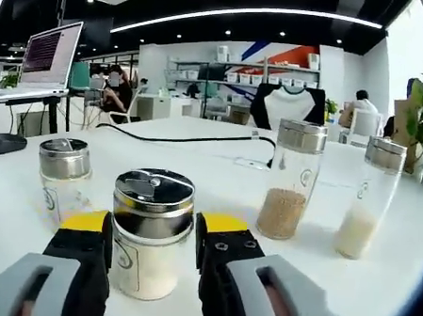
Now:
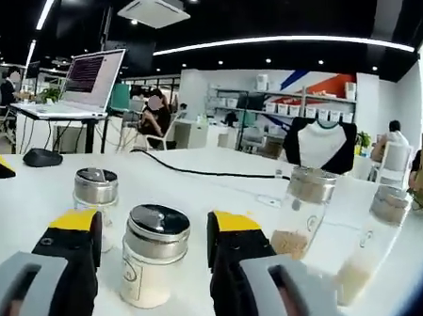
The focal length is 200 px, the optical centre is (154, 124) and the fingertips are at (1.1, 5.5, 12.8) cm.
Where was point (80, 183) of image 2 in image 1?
[45, 156]
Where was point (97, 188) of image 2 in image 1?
[66, 159]
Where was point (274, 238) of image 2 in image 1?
[269, 198]
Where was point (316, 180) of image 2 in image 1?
[308, 129]
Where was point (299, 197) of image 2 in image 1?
[290, 148]
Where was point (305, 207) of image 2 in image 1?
[298, 160]
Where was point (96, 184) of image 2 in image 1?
[64, 154]
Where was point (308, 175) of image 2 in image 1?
[298, 124]
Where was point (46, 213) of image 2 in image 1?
[18, 203]
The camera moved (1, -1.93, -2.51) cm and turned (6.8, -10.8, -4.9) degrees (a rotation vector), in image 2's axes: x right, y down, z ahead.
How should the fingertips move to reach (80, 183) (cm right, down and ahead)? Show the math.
In image 1: (45, 156)
Lens distortion: too large to triangulate
Depth by eye ≈ 17.0 cm
Right of the camera ≈ -6.9 cm
Down from the camera ≈ 5.5 cm
Offset = (right, down, depth) − fingertips = (-6.9, 5.5, 17.0) − (1.1, 5.5, 12.8) = (-8.0, 0.0, 4.2) cm
Between the fingers? no
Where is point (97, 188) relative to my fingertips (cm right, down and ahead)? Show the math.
In image 1: (66, 159)
Lens distortion: too large to triangulate
Depth by eye ≈ 17.0 cm
Right of the camera ≈ -5.2 cm
Down from the camera ≈ 5.9 cm
Offset = (right, down, depth) − fingertips = (-5.2, 5.9, 17.0) − (1.1, 5.5, 12.8) = (-6.3, 0.4, 4.2) cm
Between the fingers? no
